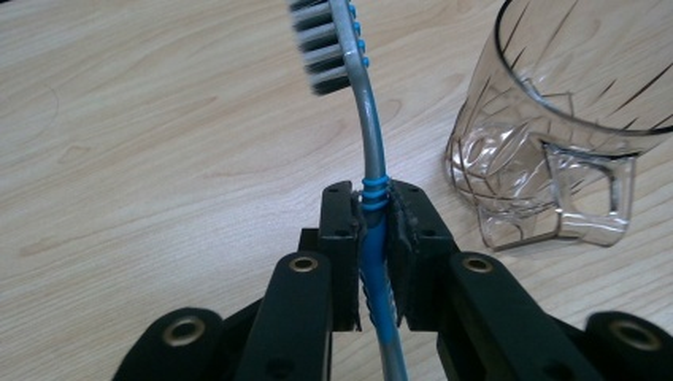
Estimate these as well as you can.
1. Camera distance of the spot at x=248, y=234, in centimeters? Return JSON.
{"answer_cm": 20.5}
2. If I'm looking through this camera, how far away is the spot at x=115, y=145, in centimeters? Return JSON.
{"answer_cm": 23.3}
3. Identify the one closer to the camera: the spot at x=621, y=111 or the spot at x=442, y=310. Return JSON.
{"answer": "spot at x=442, y=310"}
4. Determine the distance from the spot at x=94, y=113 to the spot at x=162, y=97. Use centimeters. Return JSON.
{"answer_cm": 4.9}
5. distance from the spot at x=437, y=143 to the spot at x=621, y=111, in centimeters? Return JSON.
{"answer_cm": 9.3}
